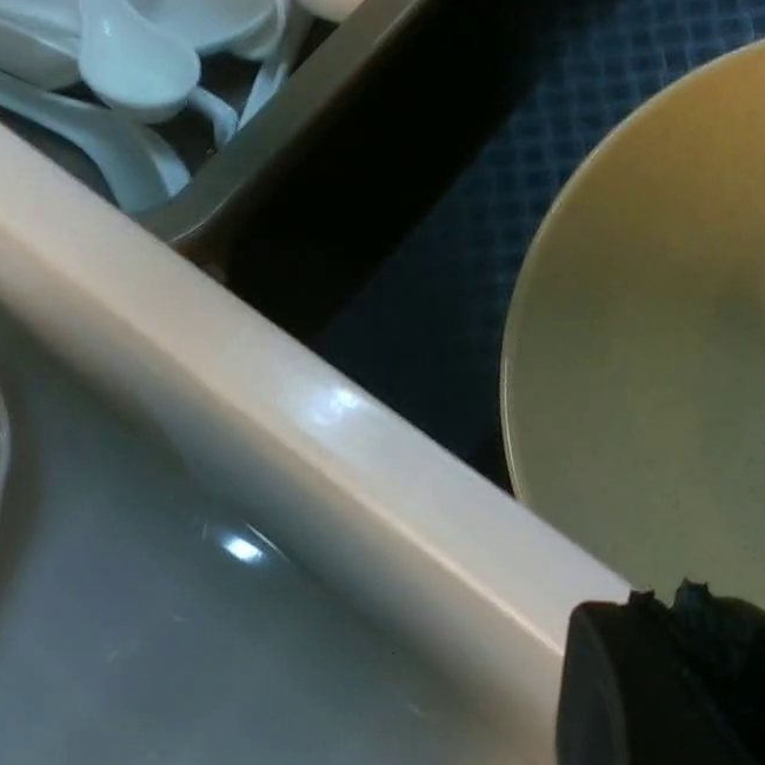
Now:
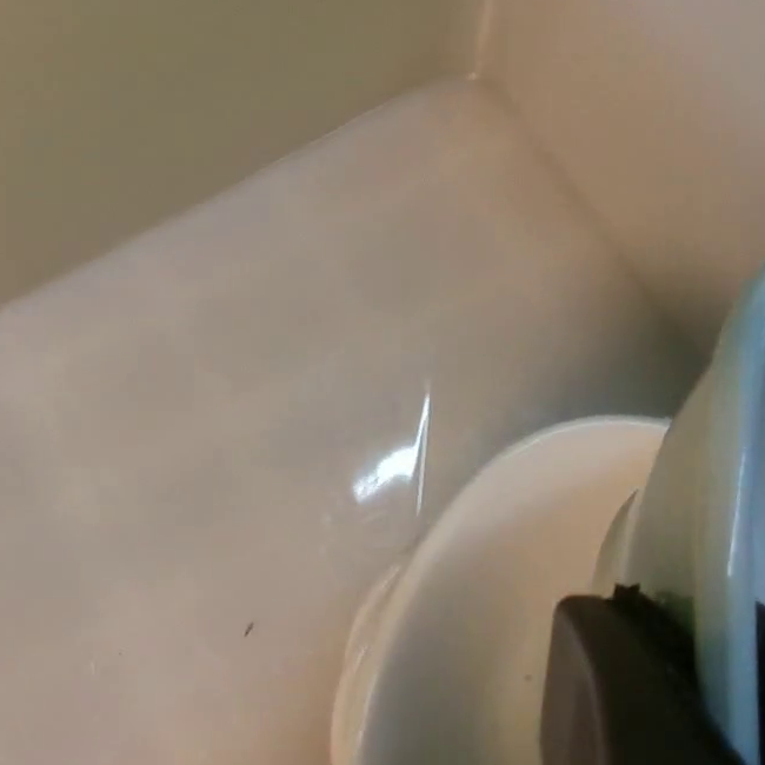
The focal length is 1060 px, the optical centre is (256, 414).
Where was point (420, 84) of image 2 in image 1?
out of view
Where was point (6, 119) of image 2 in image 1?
out of view
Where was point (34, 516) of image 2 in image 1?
out of view
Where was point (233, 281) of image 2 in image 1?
out of view
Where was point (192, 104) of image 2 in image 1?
out of view
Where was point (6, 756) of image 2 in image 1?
out of view
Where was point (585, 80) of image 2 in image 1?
out of view
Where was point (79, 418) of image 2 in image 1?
out of view
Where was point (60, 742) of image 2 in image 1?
out of view
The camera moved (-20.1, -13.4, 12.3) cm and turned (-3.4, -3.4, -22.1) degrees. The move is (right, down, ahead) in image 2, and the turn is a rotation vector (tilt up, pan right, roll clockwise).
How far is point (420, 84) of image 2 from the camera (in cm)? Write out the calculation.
In image 1: out of view, so can't triangulate
Estimated depth ≈ 33.0 cm
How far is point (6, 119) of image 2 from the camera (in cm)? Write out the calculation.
In image 1: out of view, so can't triangulate
Estimated depth ≈ 26.1 cm
